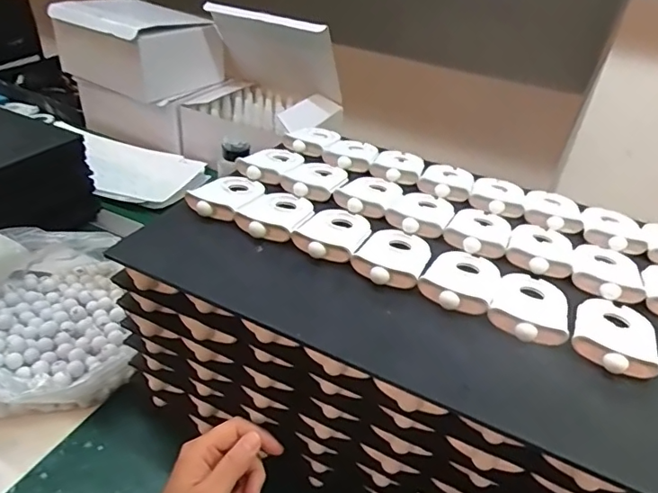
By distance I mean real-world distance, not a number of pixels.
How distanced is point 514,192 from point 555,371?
27.1cm

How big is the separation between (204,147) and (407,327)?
685 millimetres

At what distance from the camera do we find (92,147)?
969mm

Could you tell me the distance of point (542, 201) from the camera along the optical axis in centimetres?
59.4

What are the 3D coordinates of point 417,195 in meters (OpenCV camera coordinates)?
(0.096, -0.055, 0.558)

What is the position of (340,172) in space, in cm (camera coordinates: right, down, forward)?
(1.3, -8.4, 58.1)

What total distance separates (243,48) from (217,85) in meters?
0.089

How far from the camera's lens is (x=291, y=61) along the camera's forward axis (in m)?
0.983

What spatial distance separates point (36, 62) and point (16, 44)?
5.0 cm

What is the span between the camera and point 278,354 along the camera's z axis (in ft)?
1.307

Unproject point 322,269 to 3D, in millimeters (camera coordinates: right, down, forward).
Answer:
(-6, 20, 443)

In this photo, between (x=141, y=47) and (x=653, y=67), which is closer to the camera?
(x=141, y=47)

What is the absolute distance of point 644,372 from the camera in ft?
1.218

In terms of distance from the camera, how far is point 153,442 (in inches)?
19.28

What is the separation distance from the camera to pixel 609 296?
1.441 ft

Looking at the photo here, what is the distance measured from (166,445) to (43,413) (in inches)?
4.91

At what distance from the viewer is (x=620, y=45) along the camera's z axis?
1065mm

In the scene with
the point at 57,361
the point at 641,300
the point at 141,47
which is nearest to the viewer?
the point at 641,300

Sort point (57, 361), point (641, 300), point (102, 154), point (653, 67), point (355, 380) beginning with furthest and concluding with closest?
point (653, 67)
point (102, 154)
point (57, 361)
point (641, 300)
point (355, 380)

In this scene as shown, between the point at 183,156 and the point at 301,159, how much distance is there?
41.4 centimetres

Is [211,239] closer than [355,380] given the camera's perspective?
No

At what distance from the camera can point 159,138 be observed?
3.115ft

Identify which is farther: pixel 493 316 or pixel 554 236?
pixel 554 236
